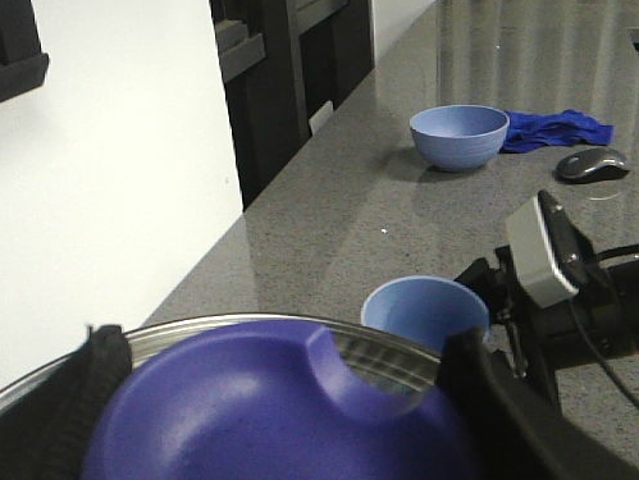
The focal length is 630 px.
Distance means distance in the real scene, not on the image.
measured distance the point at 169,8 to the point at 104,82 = 146 mm
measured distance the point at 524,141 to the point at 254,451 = 974 mm
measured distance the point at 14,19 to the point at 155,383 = 369 mm
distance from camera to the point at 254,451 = 106 mm
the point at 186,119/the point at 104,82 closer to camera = The point at 104,82
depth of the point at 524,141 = 1002 mm
